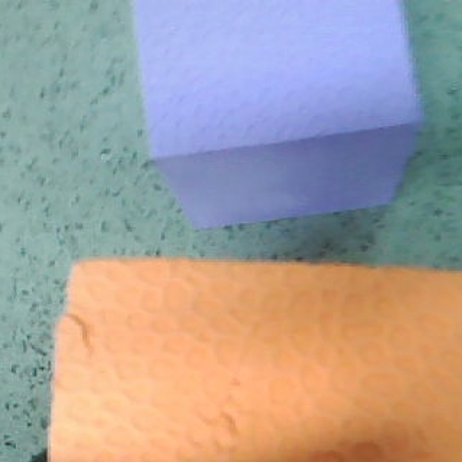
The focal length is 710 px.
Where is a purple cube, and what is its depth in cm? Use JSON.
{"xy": [284, 109], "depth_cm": 15.7}
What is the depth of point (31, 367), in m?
0.21
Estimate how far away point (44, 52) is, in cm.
22.9
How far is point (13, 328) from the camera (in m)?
0.21
